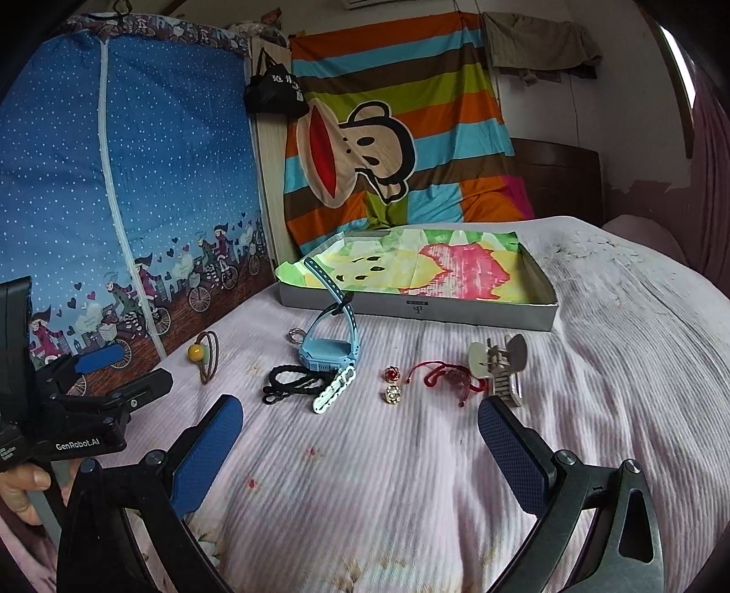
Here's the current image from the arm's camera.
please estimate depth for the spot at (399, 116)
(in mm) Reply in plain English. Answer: I'd estimate 1305 millimetres.
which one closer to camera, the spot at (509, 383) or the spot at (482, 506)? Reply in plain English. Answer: The nearer one is the spot at (482, 506).
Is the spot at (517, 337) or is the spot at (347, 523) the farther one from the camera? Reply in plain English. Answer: I'd go with the spot at (517, 337).
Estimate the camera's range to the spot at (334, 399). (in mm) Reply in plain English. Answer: It's 222 millimetres away.
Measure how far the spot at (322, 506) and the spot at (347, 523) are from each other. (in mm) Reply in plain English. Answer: ~18 millimetres
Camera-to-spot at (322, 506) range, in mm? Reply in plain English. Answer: 136 millimetres.
